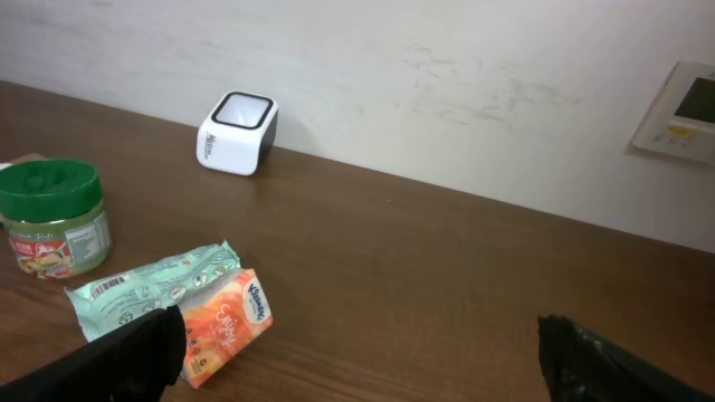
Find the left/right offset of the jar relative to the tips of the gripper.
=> left by 23.3cm
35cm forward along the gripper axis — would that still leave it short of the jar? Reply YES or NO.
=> NO
